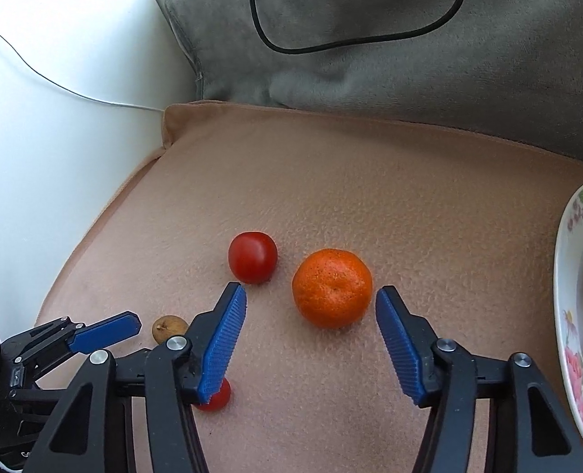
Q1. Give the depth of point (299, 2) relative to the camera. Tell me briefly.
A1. From where the picture was taken, point (299, 2) is about 0.150 meters away.

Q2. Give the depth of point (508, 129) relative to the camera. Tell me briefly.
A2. From where the picture was taken, point (508, 129) is about 0.133 meters away.

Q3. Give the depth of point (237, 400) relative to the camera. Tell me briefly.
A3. From where the picture was taken, point (237, 400) is about 0.136 meters away.

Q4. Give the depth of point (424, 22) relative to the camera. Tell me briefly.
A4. From where the picture was taken, point (424, 22) is about 0.117 meters away.

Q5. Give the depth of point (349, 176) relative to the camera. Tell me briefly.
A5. From where the picture was taken, point (349, 176) is about 0.198 meters away.

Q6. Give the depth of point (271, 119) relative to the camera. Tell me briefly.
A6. From where the picture was taken, point (271, 119) is about 0.277 meters away.

